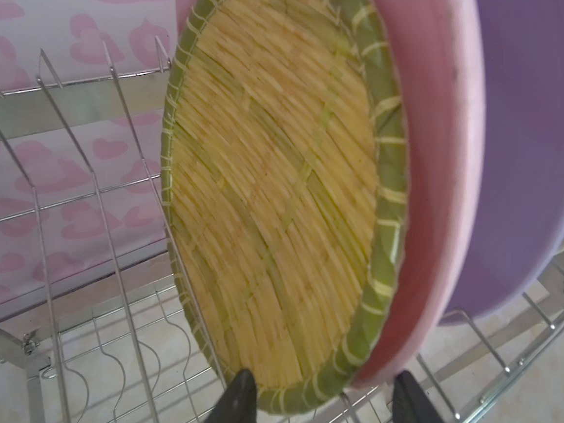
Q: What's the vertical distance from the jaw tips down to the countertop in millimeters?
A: 396 mm
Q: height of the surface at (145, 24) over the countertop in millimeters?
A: 321 mm
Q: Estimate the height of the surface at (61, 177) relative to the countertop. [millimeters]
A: 162 mm
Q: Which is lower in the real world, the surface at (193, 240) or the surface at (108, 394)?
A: the surface at (108, 394)
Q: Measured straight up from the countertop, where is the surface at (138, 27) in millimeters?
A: 317 mm
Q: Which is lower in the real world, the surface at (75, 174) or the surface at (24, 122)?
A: the surface at (75, 174)
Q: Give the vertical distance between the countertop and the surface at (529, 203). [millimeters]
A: 436 mm
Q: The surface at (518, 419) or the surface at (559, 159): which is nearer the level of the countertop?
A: the surface at (518, 419)
